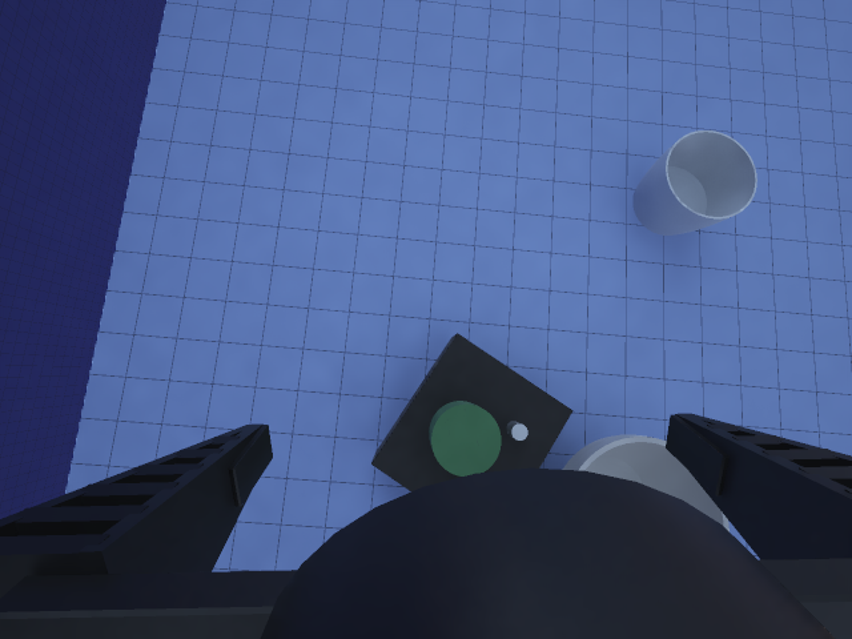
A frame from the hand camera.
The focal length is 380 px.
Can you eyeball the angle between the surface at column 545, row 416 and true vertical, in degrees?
About 90 deg
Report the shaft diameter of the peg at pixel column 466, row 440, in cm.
About 3.5 centimetres
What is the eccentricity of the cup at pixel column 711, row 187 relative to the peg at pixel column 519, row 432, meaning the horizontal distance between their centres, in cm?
About 19.4 centimetres
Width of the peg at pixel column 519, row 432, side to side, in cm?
About 0.9 centimetres
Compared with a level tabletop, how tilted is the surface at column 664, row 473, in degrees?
About 63 deg
